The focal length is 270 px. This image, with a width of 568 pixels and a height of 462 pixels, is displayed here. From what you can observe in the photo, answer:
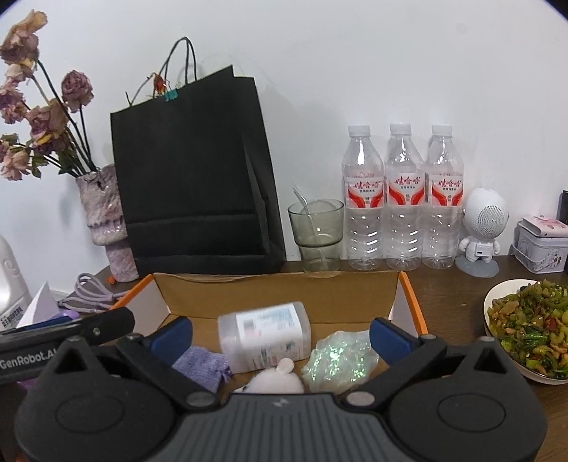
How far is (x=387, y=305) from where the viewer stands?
11.45 inches

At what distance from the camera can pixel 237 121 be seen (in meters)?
0.323

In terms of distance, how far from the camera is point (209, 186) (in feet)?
1.210

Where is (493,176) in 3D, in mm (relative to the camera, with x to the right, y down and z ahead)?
(360, -103, 360)

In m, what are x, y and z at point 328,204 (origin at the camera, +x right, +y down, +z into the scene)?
(0.074, -0.045, 0.451)

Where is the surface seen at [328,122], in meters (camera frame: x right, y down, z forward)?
(0.071, -0.174, 0.408)

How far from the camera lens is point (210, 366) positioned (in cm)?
24.5

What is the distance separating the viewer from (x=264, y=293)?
12.47 inches

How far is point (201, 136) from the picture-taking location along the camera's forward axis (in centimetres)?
35.0

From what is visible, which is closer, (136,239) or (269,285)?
(269,285)

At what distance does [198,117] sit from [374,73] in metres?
0.274

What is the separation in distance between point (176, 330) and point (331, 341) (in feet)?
0.493

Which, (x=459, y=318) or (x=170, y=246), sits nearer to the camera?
(x=459, y=318)

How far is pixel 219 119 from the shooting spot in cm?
33.2

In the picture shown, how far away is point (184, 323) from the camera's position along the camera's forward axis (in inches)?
4.70

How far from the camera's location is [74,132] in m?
0.408

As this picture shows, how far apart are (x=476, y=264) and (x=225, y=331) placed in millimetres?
397

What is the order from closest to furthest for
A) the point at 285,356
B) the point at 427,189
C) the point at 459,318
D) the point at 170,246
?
the point at 285,356 → the point at 459,318 → the point at 427,189 → the point at 170,246

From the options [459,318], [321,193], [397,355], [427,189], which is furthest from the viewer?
[321,193]

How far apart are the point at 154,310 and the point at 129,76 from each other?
480 millimetres

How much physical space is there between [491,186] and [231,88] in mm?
439

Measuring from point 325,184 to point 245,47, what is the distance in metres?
0.279
